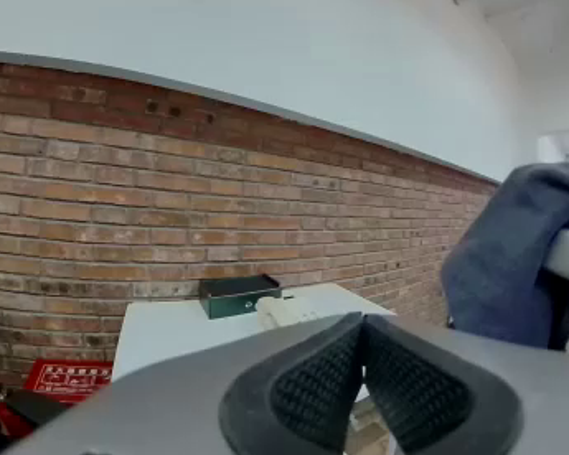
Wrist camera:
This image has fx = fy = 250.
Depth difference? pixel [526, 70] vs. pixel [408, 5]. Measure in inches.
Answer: 28.8
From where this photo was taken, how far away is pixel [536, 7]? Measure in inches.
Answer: 36.9
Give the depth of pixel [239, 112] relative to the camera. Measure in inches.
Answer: 34.6
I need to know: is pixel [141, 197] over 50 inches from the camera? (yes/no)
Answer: no
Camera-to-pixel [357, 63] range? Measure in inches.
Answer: 34.9
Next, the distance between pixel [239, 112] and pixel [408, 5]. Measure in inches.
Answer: 46.2
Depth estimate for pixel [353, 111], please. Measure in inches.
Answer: 36.0
